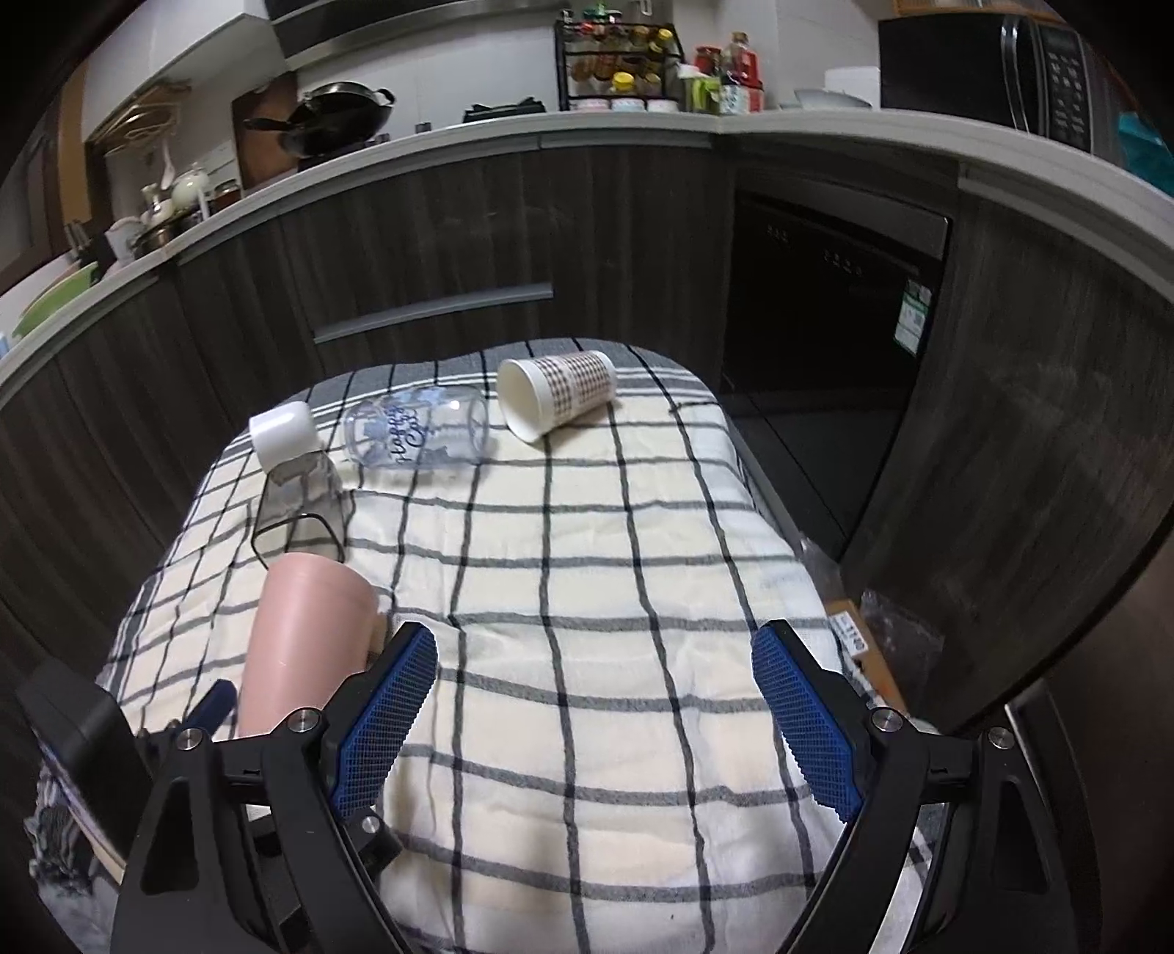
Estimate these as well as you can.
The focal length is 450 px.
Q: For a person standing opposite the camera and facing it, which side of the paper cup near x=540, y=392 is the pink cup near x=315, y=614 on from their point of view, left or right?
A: right
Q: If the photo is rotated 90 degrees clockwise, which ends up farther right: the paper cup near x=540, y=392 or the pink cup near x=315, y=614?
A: the paper cup
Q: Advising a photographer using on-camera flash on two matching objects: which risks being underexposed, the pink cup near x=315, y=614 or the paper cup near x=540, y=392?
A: the paper cup
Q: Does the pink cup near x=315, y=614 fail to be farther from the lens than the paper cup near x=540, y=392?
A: yes
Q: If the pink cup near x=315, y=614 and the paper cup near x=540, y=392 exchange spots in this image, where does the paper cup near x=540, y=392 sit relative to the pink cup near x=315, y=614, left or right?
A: left
